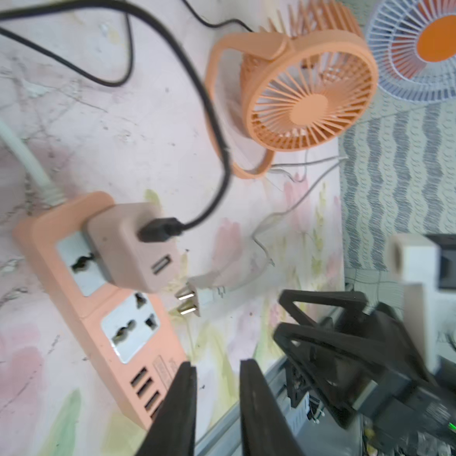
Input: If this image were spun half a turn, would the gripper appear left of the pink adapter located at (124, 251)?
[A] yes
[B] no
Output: [A] yes
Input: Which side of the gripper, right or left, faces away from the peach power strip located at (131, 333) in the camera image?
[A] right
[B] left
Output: [A] right
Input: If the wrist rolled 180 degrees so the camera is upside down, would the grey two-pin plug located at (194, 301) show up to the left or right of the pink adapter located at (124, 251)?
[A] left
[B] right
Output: [A] left
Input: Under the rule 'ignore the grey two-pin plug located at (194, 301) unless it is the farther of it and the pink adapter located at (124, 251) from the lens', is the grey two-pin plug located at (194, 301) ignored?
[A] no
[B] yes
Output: [A] no
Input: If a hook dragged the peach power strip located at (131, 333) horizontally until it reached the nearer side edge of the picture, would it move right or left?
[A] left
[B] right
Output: [A] left
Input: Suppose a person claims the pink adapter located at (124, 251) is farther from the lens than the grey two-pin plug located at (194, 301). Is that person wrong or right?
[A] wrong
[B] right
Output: [A] wrong
